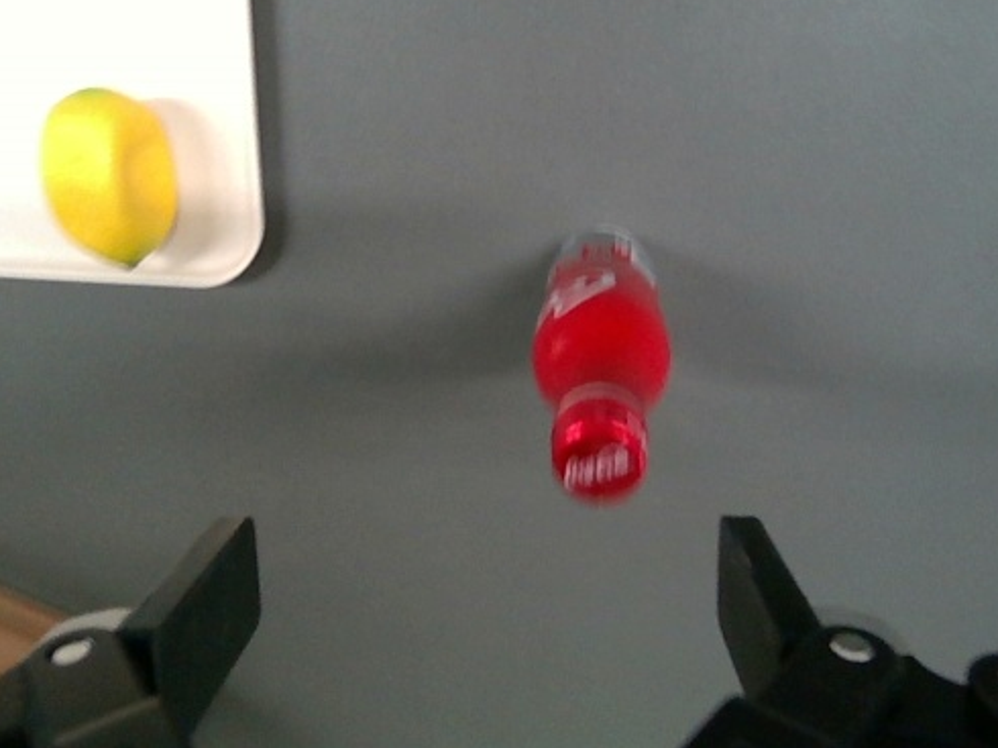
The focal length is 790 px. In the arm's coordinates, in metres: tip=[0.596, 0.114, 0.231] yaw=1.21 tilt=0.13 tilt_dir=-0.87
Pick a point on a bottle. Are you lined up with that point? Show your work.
Bottle: at (603, 333)
Where the gripper would land: (540, 257)
Error right in the image ≈ 0.027 m
Error up in the image ≈ 0.004 m
Image right, in the arm's axes = (cos(yaw), sin(yaw)) = (cos(1.21), sin(1.21)) = (0.353, 0.936)
Image up, in the arm's axes = (-sin(yaw), cos(yaw)) = (-0.936, 0.353)
Move = error right × image right + error up × image up = 0.027 × (0.353, 0.936) + 0.004 × (-0.936, 0.353) = (0.006, 0.027) m
New position = tip + move = (0.596, 0.114) + (0.006, 0.027) = (0.602, 0.141) m
Length of the move = √(0.006² + 0.027²) = 0.028 m
Lined up (within 0.02 m)? 0.028 ≥ 0.02, so no
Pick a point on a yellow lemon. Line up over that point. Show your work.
Yellow lemon: at (104, 147)
Where the gripper would land: (540, 257)
Error right in the image ≈ -0.182 m
Error up in the image ≈ 0.060 m
Image right, in the arm's axes = (cos(yaw), sin(yaw)) = (cos(1.21), sin(1.21)) = (0.353, 0.936)
Image up, in the arm's axes = (-sin(yaw), cos(yaw)) = (-0.936, 0.353)
Move = error right × image right + error up × image up = -0.182 × (0.353, 0.936) + 0.060 × (-0.936, 0.353) = (-0.120, -0.149) m
New position = tip + move = (0.596, 0.114) + (-0.120, -0.149) = (0.476, -0.035) m
Length of the move = √((-0.120)² + (-0.149)²) = 0.191 m
Lined up to begin with (within 0.02 m)? 0.191 ≥ 0.02, so no
